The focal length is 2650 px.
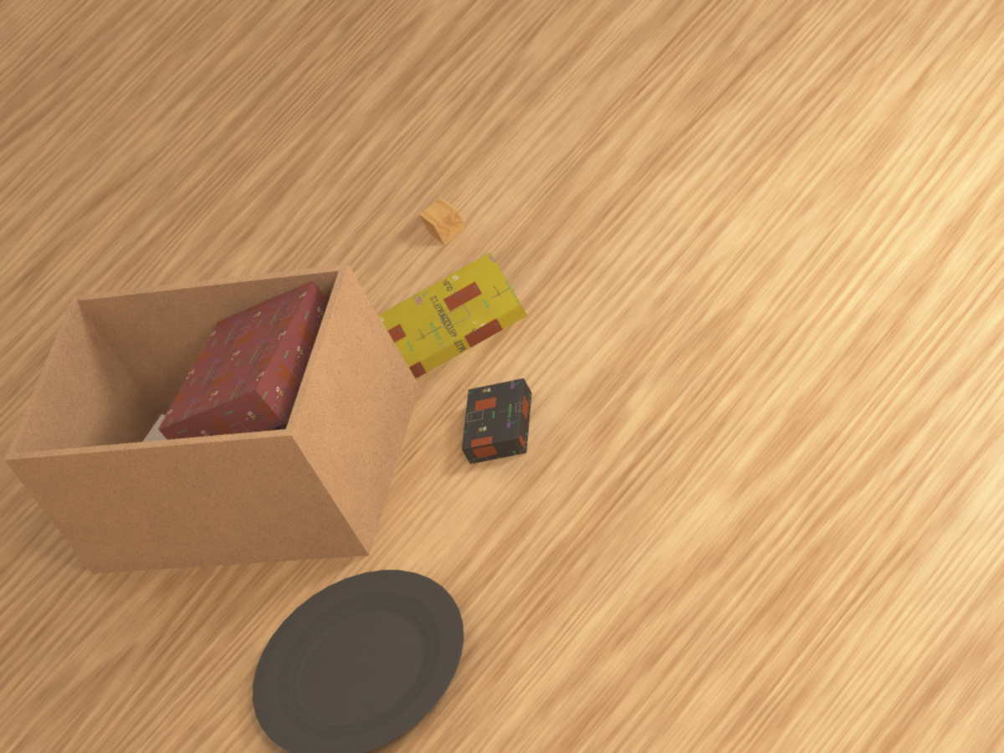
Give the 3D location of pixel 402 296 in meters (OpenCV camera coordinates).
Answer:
(-0.126, -0.101, 3.363)

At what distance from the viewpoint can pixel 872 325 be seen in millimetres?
3026

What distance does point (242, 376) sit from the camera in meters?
3.01

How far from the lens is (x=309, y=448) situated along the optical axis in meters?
2.97

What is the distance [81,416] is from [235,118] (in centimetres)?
68.7

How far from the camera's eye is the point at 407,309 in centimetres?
330.9

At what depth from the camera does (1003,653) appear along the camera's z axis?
8.720 ft

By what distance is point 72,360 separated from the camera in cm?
321.5

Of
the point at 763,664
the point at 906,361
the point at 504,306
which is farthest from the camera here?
the point at 504,306

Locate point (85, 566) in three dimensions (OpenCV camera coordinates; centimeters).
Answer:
(-51.0, 23.2, 324.5)

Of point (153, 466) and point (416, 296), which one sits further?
point (416, 296)

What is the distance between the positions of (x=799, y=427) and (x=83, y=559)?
2.924 ft

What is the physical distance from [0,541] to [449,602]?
68.4cm

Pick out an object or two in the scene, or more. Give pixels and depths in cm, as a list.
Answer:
- plate (358, 663): 296.5 cm

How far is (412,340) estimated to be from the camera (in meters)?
3.27

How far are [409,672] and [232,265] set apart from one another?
31.93 inches

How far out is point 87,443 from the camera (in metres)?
3.23

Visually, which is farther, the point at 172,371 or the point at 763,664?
the point at 172,371
